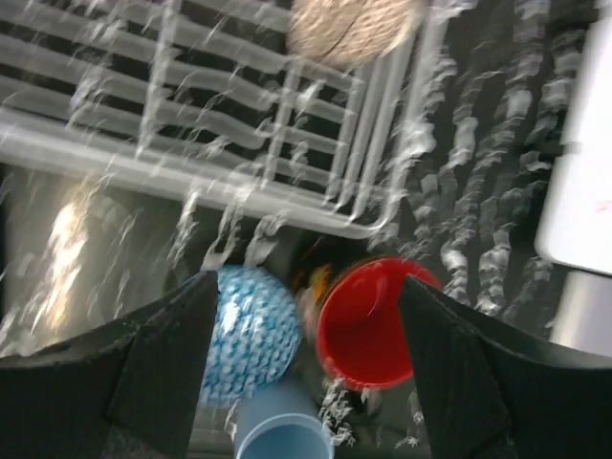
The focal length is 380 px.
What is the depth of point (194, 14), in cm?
32.6
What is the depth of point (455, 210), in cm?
42.2
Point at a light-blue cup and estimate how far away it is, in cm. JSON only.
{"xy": [296, 432], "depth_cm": 33.6}
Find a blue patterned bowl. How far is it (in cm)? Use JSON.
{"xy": [255, 334], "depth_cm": 31.1}
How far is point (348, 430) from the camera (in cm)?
42.5
